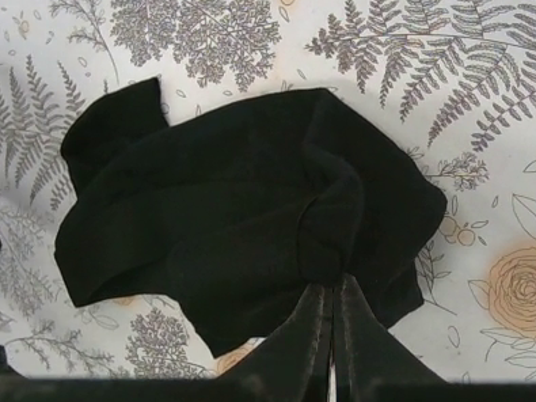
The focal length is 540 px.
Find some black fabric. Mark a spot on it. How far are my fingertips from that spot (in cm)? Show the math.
Where the fingertips would meet: at (334, 288), depth ~ 14.9 cm
Black fabric: at (268, 196), depth ~ 27.8 cm
Forward = object depth - fingertip depth = 27.8 - 14.9 = 12.9 cm
Right of the fingertips ~ -3.6 cm
Down from the fingertips ~ -3.1 cm
Distance = sqrt(forward**2 + right**2 + down**2) = sqrt(12.9**2 + (-3.6)**2 + (-3.1)**2) = 13.7 cm
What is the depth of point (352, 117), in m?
0.27
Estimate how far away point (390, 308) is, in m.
0.26
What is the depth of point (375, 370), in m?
0.08
